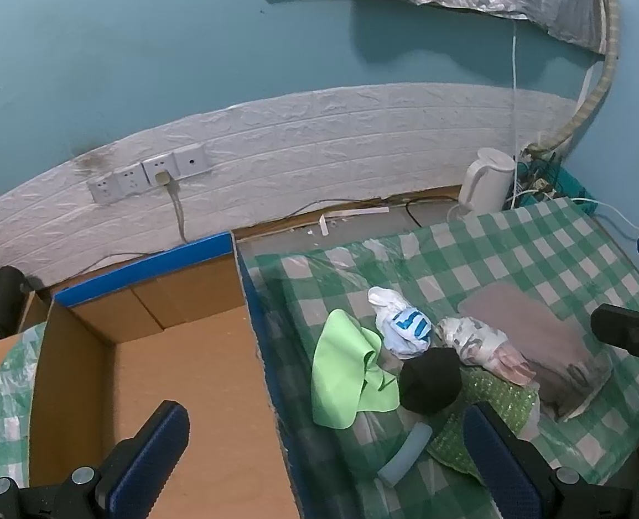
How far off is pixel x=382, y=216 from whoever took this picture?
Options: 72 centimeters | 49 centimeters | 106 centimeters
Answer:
106 centimeters
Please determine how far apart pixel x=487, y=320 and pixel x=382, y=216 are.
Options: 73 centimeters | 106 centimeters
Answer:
73 centimeters
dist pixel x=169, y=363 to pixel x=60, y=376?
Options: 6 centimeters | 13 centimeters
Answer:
13 centimeters
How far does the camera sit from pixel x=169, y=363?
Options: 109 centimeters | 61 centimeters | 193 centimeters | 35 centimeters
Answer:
35 centimeters
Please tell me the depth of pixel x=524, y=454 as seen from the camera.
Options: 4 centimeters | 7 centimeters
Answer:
7 centimeters
